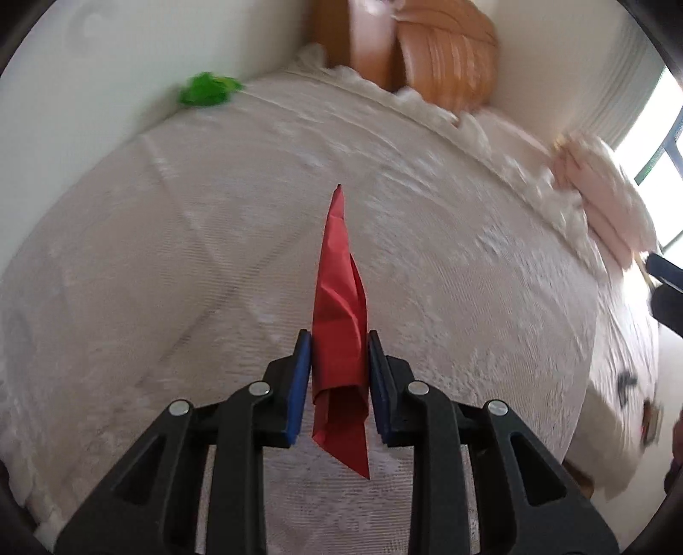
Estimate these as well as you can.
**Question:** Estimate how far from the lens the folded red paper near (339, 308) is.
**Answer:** It's 4.7 in away.

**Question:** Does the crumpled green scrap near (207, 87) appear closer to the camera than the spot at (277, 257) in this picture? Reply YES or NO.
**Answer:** NO

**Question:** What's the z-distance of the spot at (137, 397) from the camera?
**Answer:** I'd say 4.7 in.

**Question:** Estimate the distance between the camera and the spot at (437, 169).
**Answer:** It's about 9.6 in away.

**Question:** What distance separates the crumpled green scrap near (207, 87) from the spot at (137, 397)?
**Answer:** Roughly 13.6 in.

